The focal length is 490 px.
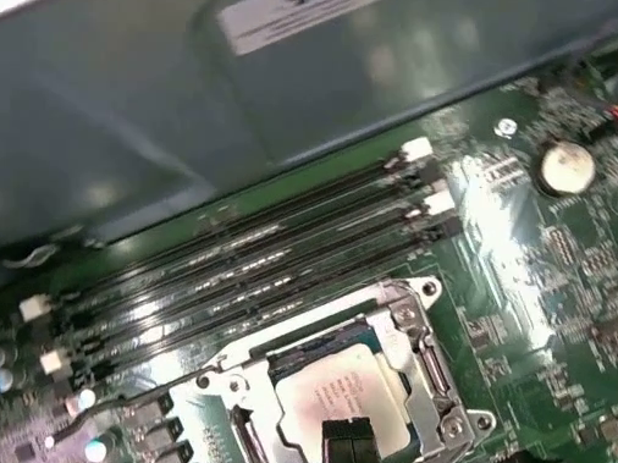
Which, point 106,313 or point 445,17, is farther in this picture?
point 106,313

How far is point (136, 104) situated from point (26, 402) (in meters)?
0.150

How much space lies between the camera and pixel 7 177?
0.106 metres

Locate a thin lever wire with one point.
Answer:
(158, 391)

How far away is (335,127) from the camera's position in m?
0.165

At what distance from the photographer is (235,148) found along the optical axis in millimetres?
144

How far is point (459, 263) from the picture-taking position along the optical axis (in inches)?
7.32

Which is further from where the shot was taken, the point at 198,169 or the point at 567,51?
the point at 567,51

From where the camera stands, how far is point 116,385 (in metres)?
0.186

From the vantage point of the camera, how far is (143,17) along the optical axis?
0.068m

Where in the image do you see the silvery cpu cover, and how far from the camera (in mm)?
(431, 368), 177 mm

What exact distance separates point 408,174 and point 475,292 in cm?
5.3

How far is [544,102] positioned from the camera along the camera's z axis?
0.190m

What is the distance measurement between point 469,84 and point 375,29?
0.310 feet

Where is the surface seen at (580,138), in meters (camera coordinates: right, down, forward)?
(0.107, -0.036, 0.188)

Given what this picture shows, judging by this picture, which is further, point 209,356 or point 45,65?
point 209,356

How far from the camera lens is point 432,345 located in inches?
7.01

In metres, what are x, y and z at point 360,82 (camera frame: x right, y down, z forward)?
(0.014, -0.039, 0.130)

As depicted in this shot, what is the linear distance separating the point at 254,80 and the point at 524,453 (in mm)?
168
